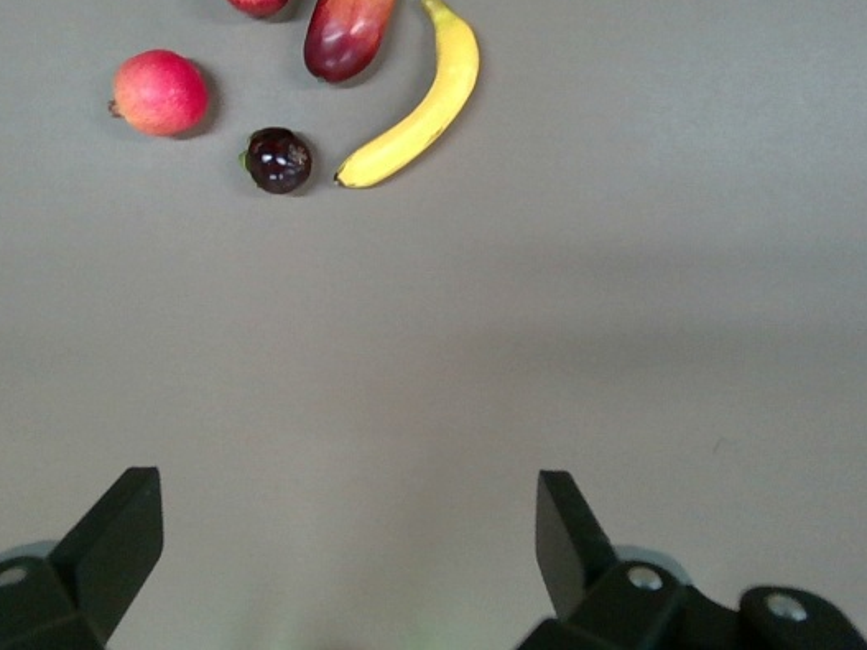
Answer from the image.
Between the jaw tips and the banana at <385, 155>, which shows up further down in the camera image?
the jaw tips
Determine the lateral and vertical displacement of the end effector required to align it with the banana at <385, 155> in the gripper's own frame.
right by 0.7 cm, up by 12.2 cm
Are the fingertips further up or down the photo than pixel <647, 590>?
up
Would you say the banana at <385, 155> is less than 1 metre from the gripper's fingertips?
yes
